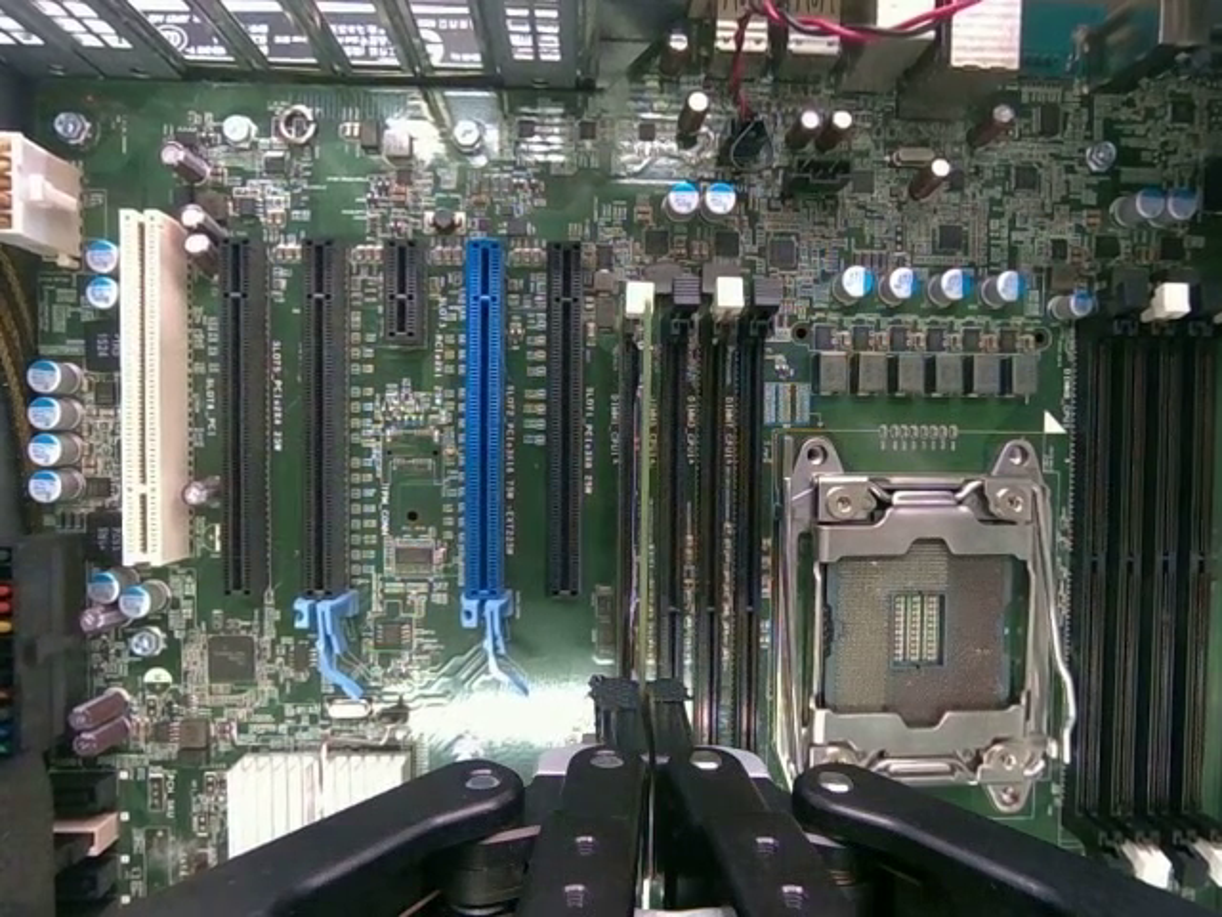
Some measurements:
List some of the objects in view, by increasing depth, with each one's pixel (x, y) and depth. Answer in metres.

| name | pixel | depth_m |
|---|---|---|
| white plastic connector | [153, 260] | 0.180 |
| white plastic connector | [638, 295] | 0.180 |
| white plastic connector | [728, 293] | 0.181 |
| white plastic connector | [1169, 300] | 0.187 |
| white plastic connector | [268, 795] | 0.189 |
| white plastic connector | [1148, 864] | 0.192 |
| red wire | [736, 79] | 0.192 |
| green computer motherboard | [501, 405] | 0.195 |

